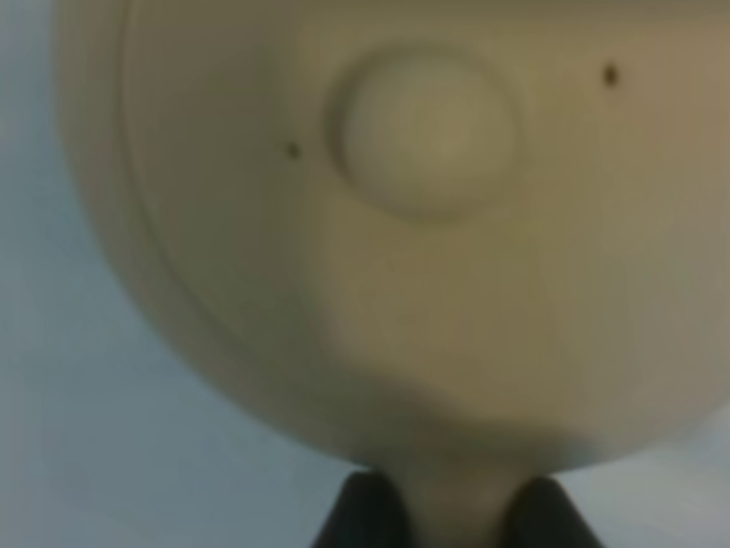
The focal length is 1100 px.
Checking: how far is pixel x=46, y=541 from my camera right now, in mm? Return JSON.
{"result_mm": 236}
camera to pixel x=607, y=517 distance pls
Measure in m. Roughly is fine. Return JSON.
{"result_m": 0.22}
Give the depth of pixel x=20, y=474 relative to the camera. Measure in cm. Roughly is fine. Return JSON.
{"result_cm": 23}
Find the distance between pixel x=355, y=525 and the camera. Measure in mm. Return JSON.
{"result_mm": 108}
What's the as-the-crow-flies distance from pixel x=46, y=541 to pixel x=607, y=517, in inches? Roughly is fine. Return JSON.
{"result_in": 5}
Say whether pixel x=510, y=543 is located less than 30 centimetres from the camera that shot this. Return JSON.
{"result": true}
